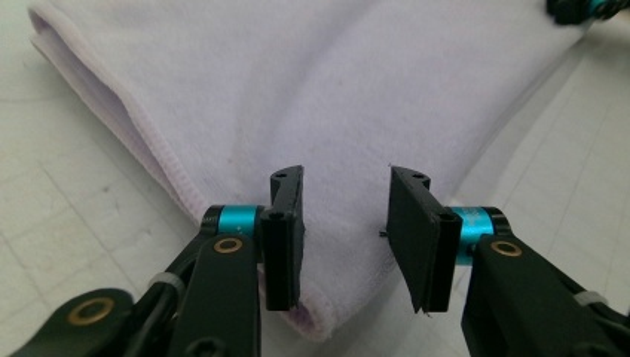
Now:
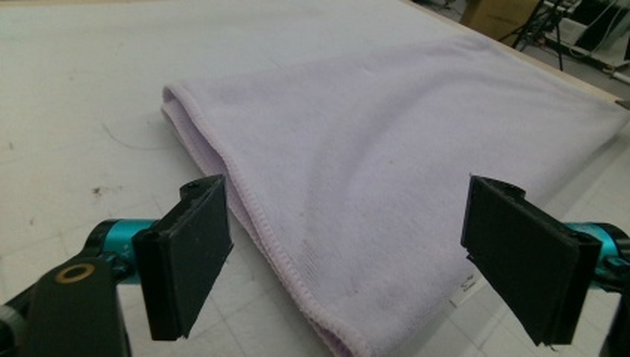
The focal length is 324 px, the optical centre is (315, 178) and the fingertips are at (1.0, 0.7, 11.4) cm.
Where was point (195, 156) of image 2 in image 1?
[88, 103]
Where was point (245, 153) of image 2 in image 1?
[153, 90]
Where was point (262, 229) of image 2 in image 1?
[179, 183]
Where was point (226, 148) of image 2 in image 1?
[124, 83]
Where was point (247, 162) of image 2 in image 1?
[155, 101]
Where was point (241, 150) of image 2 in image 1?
[146, 86]
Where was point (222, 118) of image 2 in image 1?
[117, 46]
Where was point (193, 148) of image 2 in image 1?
[84, 91]
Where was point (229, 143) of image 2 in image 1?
[129, 78]
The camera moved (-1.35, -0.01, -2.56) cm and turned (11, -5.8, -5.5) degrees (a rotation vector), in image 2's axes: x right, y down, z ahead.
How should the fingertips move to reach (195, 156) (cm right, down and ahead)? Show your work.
In image 1: (88, 103)
Lens distortion: small
Corrected for the turn = (88, 103) rotated by (-11, 5.8, 5.5) degrees = (144, 151)
Shift in x = 144 − 195 = -51 px
Pixels from centre = 144 − 315 = -171 px
Depth = (focal length × move right − pixels from centre × move ahead) ÷ shift = (324 × (-1.35) − (-171) × (-2.56)) ÷ (-51) = (-437.4 − 437.76) ÷ (-51) = -875.16 ÷ (-51) = 17.2 cm
Right of the camera = (x − centre x) × depth ÷ focal length = (195 − 315) × 17.2 ÷ 324 = -6.4 cm
Down from the camera = (y − centre y) × depth ÷ focal length = (156 − 178) × 17.2 ÷ 324 = -1.2 cm
Offset = (right, down, depth) − fingertips = (-6.4, -1.2, 17.2) − (1.0, 0.7, 11.4) = (-7.4, -1.9, 5.8) cm
Between the fingers? no
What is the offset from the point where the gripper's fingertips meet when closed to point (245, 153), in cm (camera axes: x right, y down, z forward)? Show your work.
In image 1: (153, 90)
Lens distortion: small
Corrected for the turn = (153, 90) rotated by (-11, 5.8, 5.5) degrees = (202, 144)
Shift in x = 202 − 245 = -43 px
Pixels from centre = 202 − 315 = -113 px
Depth = (focal length × move right − pixels from centre × move ahead) ÷ shift = (324 × (-1.35) − (-113) × (-2.56)) ÷ (-43) = (-437.4 − 289.28) ÷ (-43) = -726.68 ÷ (-43) = 16.9 cm
Right of the camera = (x − centre x) × depth ÷ focal length = (245 − 315) × 16.9 ÷ 324 = -3.7 cm
Down from the camera = (y − centre y) × depth ÷ focal length = (153 − 178) × 16.9 ÷ 324 = -1.3 cm
Offset = (right, down, depth) − fingertips = (-3.7, -1.3, 16.9) − (1.0, 0.7, 11.4) = (-4.7, -2.0, 5.5) cm
Between the fingers? no
